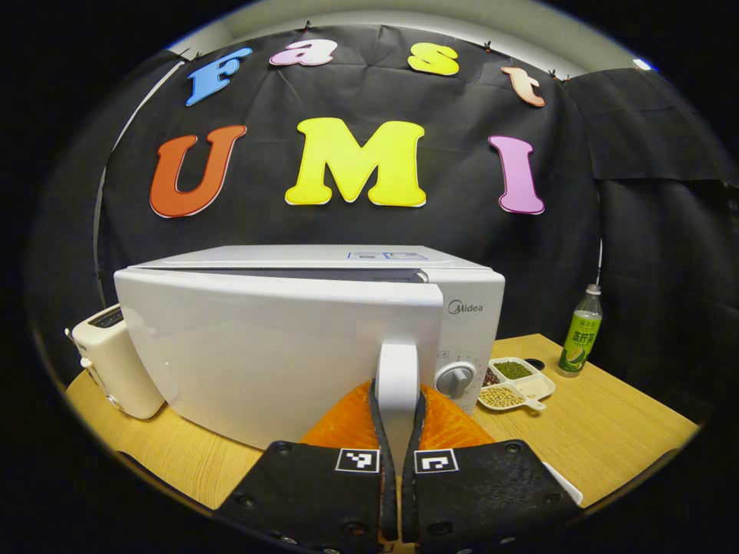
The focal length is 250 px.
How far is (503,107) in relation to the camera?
526 millimetres

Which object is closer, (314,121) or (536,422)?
(536,422)

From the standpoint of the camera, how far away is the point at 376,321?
0.409 feet

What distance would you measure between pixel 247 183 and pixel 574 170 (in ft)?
3.212

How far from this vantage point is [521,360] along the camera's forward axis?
1.215 feet

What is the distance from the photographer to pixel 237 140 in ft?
1.537

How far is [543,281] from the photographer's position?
0.605 meters

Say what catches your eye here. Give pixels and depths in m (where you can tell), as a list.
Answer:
- control knob (456, 380): 0.184 m
- white toaster (115, 362)
- green-labelled bottle (581, 332): 0.290 m
- door (275, 354): 0.131 m
- microwave oven (313, 331): 0.127 m

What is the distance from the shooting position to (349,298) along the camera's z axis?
123 millimetres

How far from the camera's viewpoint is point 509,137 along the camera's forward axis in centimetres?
54.1

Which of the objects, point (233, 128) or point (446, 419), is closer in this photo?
point (446, 419)

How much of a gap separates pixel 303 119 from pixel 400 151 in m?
0.273

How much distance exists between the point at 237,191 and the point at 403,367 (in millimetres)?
576

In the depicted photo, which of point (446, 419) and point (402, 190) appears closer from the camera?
point (446, 419)

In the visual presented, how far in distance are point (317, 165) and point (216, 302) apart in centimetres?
49.9

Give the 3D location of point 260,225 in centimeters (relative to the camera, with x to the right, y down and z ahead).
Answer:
(-25.2, -13.1, 51.4)

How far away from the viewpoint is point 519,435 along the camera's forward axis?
0.686 ft

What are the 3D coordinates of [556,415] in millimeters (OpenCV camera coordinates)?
(264, 234, 224)
